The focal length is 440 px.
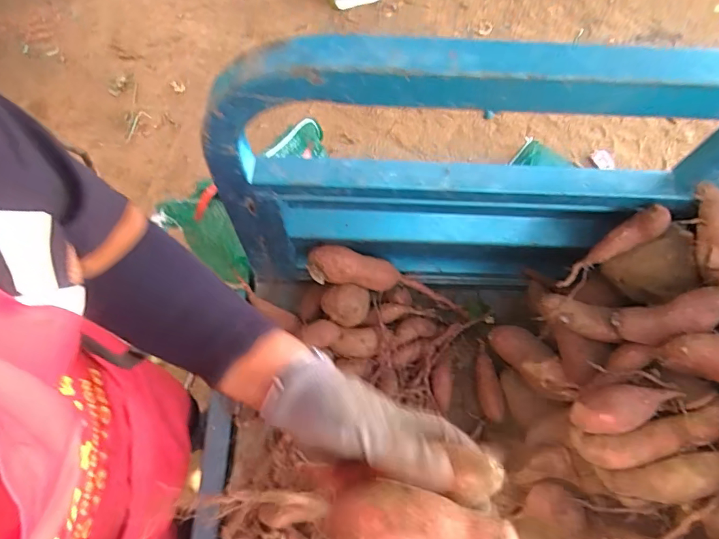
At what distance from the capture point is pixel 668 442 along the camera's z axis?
0.485 meters

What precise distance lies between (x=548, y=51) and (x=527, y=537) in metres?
0.581

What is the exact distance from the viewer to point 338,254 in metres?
0.636

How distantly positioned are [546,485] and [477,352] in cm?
20.3

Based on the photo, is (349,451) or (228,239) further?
(228,239)

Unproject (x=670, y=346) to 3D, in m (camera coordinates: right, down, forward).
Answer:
(0.335, 0.083, 0.482)

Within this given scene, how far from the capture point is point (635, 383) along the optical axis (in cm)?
50.7

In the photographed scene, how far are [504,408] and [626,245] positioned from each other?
30.6cm

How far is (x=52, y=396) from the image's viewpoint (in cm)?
21.7

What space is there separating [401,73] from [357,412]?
10.31 inches

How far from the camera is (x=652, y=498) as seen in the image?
0.471 m

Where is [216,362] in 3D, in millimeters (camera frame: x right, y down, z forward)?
(-109, 71, 337)

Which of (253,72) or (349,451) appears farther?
(253,72)

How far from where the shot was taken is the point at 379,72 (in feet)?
1.157

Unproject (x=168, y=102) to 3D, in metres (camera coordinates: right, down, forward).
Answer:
(-0.827, -0.725, 1.900)

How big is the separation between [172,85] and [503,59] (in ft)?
6.795

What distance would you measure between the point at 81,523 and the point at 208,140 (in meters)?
0.330

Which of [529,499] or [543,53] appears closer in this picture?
[543,53]

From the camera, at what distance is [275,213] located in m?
0.554

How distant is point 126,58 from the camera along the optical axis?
2.275 metres

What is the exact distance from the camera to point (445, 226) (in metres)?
0.612

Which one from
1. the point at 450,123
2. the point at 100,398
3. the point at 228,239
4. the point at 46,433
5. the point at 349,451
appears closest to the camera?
the point at 46,433

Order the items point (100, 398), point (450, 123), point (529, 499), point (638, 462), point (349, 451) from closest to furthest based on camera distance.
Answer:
1. point (349, 451)
2. point (100, 398)
3. point (638, 462)
4. point (529, 499)
5. point (450, 123)
